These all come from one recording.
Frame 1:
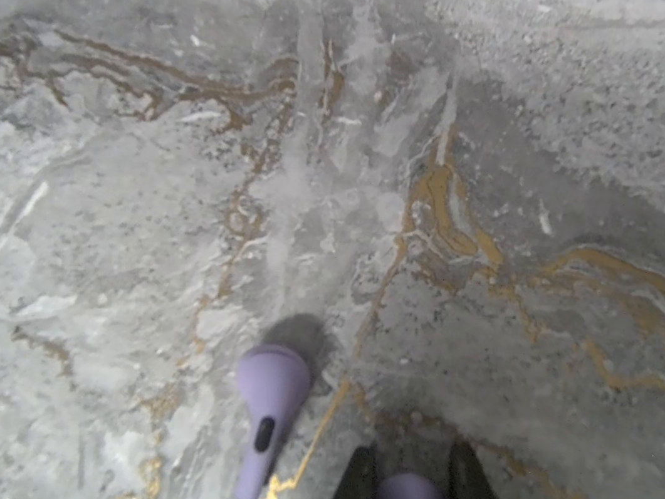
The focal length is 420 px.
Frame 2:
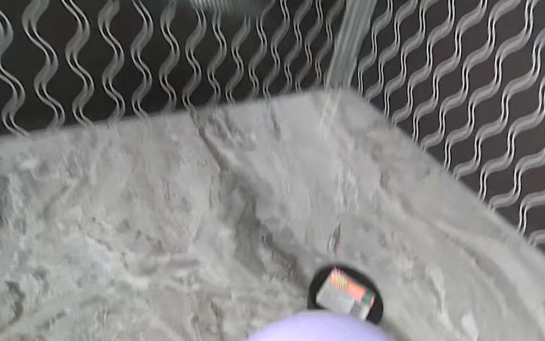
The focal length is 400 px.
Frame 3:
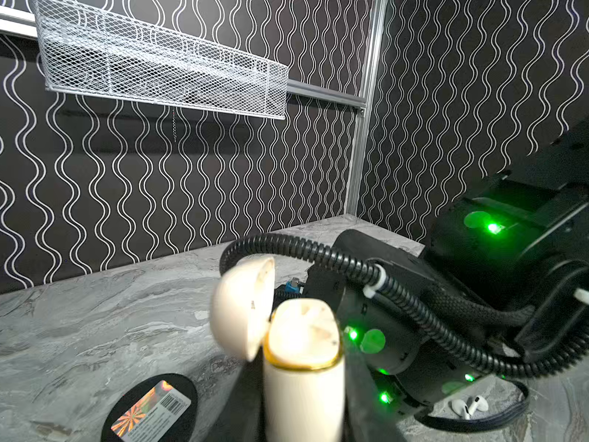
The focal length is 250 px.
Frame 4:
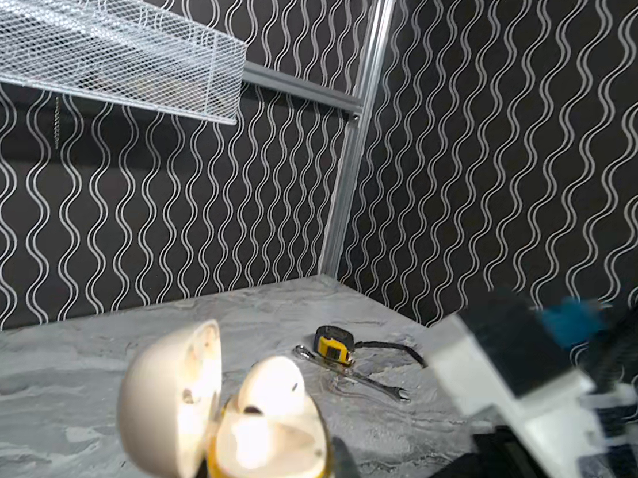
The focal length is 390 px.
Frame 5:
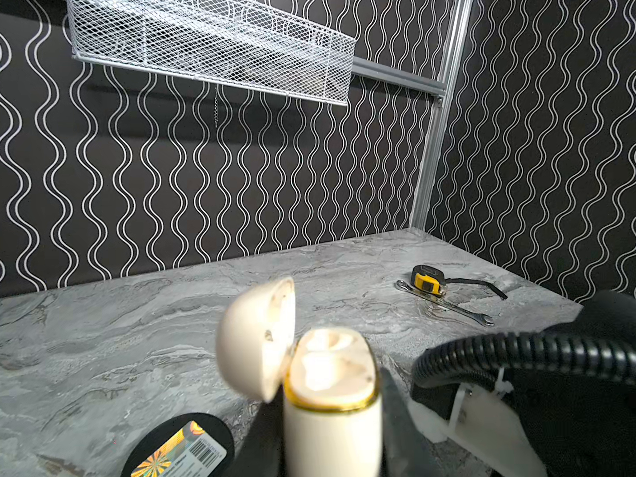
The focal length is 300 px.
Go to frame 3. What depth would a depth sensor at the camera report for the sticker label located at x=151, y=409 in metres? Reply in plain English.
Judging by eye, the sticker label located at x=151, y=409 is 0.269 m from the camera.
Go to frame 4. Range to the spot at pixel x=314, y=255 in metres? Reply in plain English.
From the lens, the spot at pixel x=314, y=255 is about 1.033 m away.
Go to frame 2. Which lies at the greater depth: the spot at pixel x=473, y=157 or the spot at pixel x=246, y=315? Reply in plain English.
Depth comparison of the spot at pixel x=473, y=157 and the spot at pixel x=246, y=315: the farther is the spot at pixel x=473, y=157.
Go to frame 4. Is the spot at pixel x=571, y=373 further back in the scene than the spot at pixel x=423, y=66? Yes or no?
no
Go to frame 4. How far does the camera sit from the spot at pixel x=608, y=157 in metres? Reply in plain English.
From the lens, the spot at pixel x=608, y=157 is about 0.664 m away.
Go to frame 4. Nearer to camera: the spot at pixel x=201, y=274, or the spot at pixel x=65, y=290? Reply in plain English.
Of the spot at pixel x=65, y=290 and the spot at pixel x=201, y=274, the one nearer the lens is the spot at pixel x=65, y=290.
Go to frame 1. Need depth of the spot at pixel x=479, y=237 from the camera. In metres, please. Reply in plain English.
The depth of the spot at pixel x=479, y=237 is 0.100 m.
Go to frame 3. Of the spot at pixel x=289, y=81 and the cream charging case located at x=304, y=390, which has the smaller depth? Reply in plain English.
Of the cream charging case located at x=304, y=390 and the spot at pixel x=289, y=81, the one nearer the lens is the cream charging case located at x=304, y=390.
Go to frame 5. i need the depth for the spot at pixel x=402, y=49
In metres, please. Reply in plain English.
The z-distance from the camera to the spot at pixel x=402, y=49 is 0.753 m.
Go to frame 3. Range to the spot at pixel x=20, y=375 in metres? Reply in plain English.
Measured from the camera, the spot at pixel x=20, y=375 is 0.318 m away.
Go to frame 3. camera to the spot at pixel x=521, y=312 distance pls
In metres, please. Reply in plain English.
From where the picture was taken, the spot at pixel x=521, y=312 is about 0.120 m away.
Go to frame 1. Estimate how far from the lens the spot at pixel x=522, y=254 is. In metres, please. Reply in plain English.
From the lens, the spot at pixel x=522, y=254 is about 0.097 m away.
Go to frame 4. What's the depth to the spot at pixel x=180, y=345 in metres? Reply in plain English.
The spot at pixel x=180, y=345 lies at roughly 0.079 m from the camera.
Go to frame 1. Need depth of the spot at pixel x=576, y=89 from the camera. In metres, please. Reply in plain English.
The spot at pixel x=576, y=89 sits 0.097 m from the camera.
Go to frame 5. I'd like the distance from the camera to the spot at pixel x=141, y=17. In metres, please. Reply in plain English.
Seen from the camera, the spot at pixel x=141, y=17 lies at a depth of 0.348 m.
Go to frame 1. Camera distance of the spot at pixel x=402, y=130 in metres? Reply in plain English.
The distance from the camera to the spot at pixel x=402, y=130 is 0.106 m.
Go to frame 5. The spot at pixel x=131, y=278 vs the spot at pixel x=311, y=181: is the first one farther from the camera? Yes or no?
no
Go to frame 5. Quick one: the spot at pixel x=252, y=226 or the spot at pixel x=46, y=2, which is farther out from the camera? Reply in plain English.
Of the spot at pixel x=46, y=2 and the spot at pixel x=252, y=226, the one sitting further away is the spot at pixel x=252, y=226.
